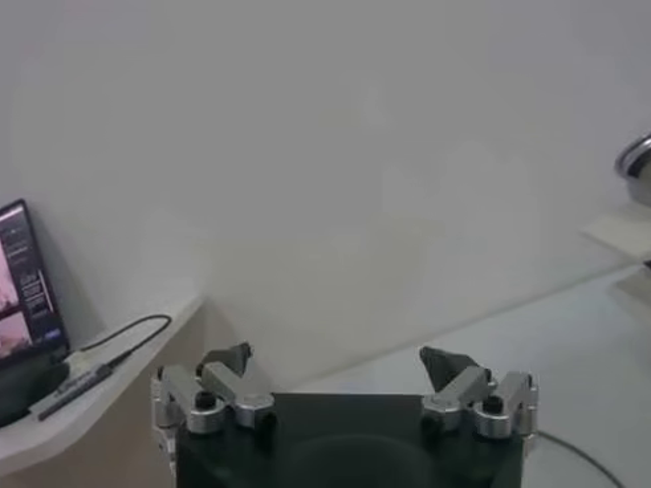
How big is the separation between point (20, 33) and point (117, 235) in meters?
0.32

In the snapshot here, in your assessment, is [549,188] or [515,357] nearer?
[515,357]

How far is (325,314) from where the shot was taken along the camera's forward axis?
0.69 metres

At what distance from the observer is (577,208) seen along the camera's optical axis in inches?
24.27

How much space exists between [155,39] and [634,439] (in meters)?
0.73

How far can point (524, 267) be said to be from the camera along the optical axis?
2.104 feet

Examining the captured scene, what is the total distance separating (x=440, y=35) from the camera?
583mm

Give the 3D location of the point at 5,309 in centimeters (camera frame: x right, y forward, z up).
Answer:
(-50.5, 67.6, -10.4)

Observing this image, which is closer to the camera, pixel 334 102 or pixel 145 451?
pixel 334 102

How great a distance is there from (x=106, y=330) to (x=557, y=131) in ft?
2.48

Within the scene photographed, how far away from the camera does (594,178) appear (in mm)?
605

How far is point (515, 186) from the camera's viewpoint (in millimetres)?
618

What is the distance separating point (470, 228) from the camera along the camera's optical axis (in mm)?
637

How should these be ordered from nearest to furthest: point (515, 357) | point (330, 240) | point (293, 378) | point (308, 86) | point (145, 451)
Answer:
point (515, 357) < point (308, 86) < point (330, 240) < point (293, 378) < point (145, 451)

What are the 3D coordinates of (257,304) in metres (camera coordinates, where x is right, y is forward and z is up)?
(-0.108, 0.695, -0.096)

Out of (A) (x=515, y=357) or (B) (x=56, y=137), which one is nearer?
(A) (x=515, y=357)

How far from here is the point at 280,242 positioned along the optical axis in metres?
0.67

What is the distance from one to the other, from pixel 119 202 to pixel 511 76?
1.969ft

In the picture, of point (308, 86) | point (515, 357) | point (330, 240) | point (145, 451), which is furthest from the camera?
point (145, 451)

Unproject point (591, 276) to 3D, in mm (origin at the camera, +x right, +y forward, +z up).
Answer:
(387, 634, -47)

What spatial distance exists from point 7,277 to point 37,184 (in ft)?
0.51

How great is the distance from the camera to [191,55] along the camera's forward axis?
61.8 centimetres

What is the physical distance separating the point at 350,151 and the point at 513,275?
0.30m
